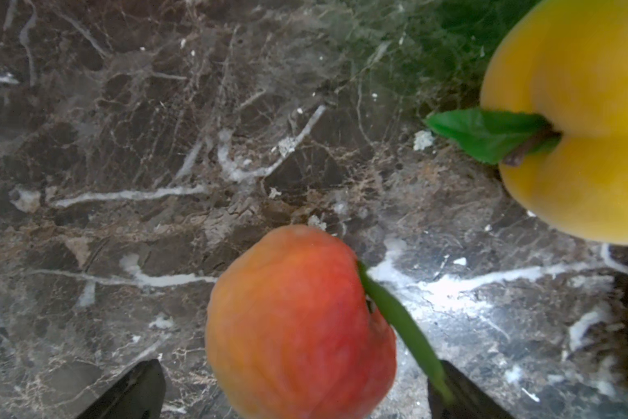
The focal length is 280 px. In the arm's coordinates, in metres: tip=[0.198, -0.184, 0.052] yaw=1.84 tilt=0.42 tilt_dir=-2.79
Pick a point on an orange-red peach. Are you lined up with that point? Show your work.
Orange-red peach: pixel (298, 334)
Spot straight below the gripper: (293, 371)
Error right in the image ≈ 0.003 m
Error up in the image ≈ 0.022 m
Image right, in the arm's axes = (cos(yaw), sin(yaw)) = (cos(1.84), sin(1.84)) = (-0.266, 0.964)
Image up, in the arm's axes = (-sin(yaw), cos(yaw)) = (-0.964, -0.266)
Move = error right × image right + error up × image up = 0.003 × (-0.266, 0.964) + 0.022 × (-0.964, -0.266) = (-0.022, -0.003) m
Goal = tip + move = (0.198, -0.184) + (-0.022, -0.003) = (0.176, -0.187) m
Length of the move = √((-0.022)² + (-0.003)²) = 0.022 m
Lined up (within 0.02 m)? 0.022 ≥ 0.02, so no
